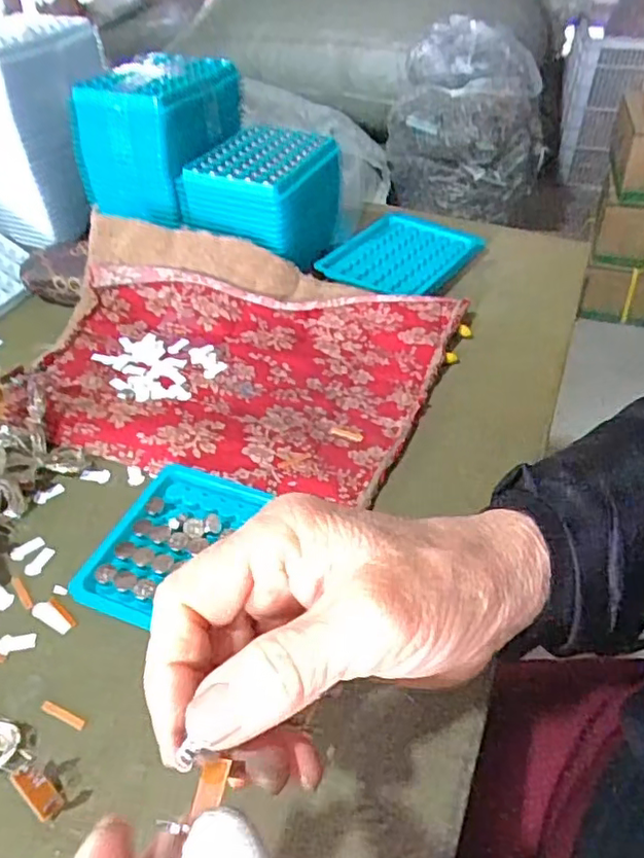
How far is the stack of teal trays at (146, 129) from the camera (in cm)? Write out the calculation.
Edges: (157, 52), (157, 225)
Physical size ~ 14.9 cm
Size in pixels = 225 - 52 = 173 px
Focal length ~ 630 px
Depth = focal length * physical size / size in pixels = 630 * 14.9 / 173 = 54.3 cm
